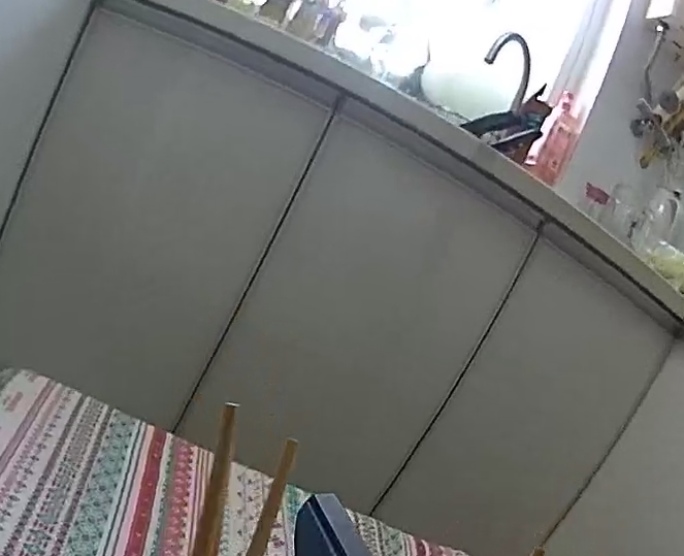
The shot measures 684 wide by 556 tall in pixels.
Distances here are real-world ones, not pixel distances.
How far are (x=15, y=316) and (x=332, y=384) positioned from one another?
21.62 inches

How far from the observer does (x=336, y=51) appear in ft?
5.074

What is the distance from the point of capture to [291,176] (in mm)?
979

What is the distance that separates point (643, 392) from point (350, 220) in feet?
2.346

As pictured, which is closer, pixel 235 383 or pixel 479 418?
pixel 235 383

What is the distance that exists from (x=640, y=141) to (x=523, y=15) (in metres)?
0.474

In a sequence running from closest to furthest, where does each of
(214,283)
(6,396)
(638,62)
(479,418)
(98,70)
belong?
(6,396) < (98,70) < (214,283) < (479,418) < (638,62)

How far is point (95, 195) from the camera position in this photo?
3.054 feet

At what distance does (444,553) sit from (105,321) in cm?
64.1

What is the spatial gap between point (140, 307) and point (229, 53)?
0.431m

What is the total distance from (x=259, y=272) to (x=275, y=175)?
0.156 meters

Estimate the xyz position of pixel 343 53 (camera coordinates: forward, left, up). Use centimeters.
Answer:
(154.9, -3.0, 56.4)

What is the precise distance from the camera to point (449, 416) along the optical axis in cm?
112.4

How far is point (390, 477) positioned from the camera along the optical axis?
44.62 inches

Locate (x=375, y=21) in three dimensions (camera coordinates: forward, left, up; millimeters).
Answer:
(1557, -121, 656)

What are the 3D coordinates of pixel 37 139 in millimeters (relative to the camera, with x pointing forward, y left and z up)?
(893, 461, 227)

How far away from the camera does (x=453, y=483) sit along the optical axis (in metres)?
1.162

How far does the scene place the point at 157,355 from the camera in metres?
1.004

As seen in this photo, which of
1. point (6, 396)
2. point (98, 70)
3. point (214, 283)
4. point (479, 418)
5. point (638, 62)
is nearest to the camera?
point (6, 396)

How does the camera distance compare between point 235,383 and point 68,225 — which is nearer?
point 68,225

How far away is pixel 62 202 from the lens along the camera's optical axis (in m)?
0.924

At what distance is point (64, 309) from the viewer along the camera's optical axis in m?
0.963

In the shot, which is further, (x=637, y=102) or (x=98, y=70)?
(x=637, y=102)
